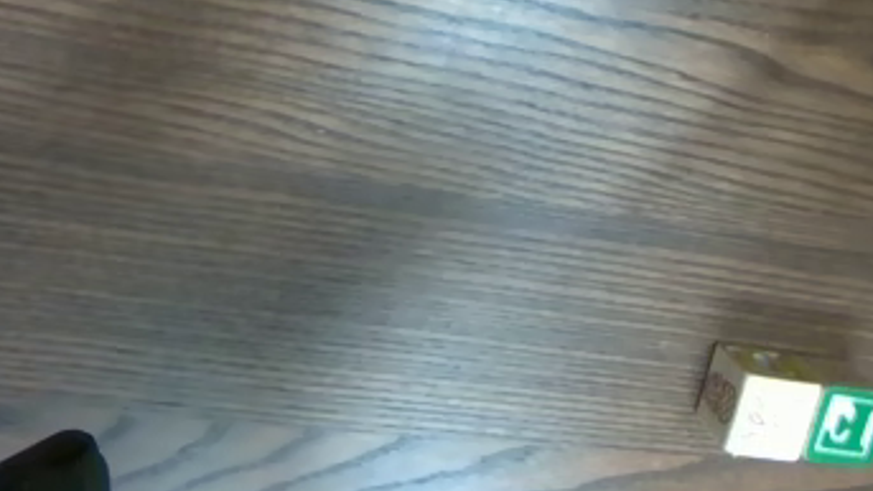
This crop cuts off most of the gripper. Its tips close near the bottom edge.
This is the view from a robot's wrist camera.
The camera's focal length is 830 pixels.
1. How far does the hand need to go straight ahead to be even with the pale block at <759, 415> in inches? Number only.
6.1
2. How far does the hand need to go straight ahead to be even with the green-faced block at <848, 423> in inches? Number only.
6.3
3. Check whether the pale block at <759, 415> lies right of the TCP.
Yes.
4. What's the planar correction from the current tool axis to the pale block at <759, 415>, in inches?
3.2 right, then 5.0 down
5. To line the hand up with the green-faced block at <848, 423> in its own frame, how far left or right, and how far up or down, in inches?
4.6 right, then 5.3 down
